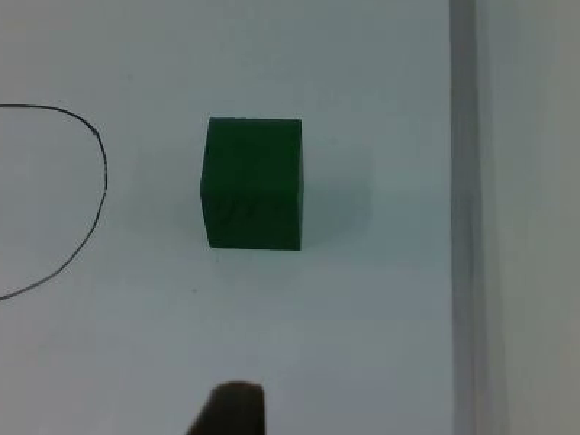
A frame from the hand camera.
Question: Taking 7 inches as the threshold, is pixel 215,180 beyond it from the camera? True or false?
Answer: true

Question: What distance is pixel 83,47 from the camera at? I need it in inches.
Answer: It's about 22.9 inches away.

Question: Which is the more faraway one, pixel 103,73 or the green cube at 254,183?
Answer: The farther one is pixel 103,73.

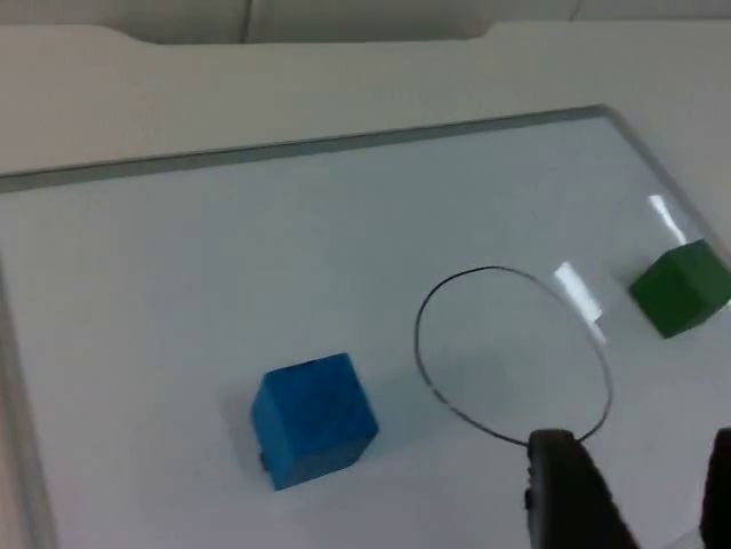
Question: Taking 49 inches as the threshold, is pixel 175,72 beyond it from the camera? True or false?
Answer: false

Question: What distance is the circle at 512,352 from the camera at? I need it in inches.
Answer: It's about 19.4 inches away.

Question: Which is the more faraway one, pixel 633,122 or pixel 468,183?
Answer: The farther one is pixel 633,122.

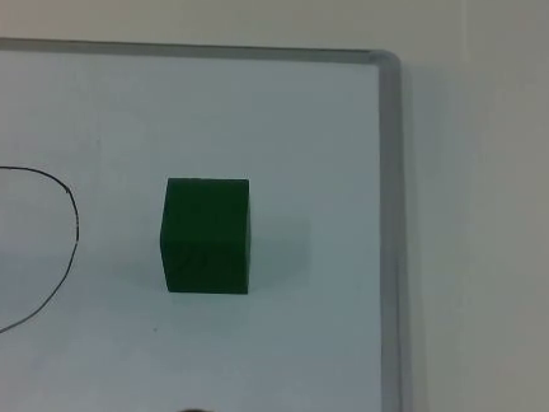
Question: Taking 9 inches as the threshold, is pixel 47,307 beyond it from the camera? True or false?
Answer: true

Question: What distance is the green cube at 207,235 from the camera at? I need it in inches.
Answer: It's about 16.8 inches away.

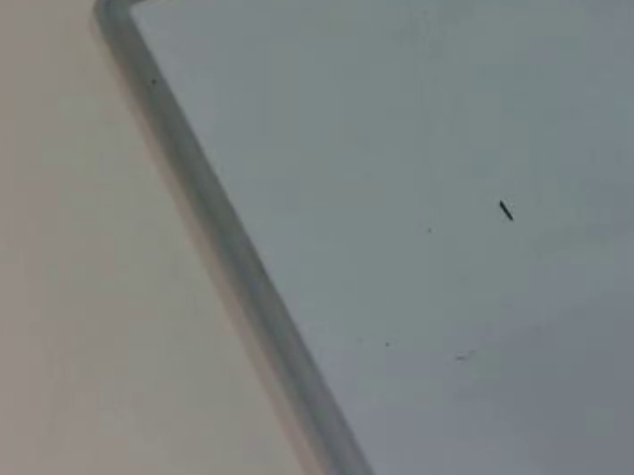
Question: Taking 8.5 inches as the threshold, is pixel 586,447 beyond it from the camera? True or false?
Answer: true

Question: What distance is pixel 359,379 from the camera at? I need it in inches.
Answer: It's about 17.3 inches away.

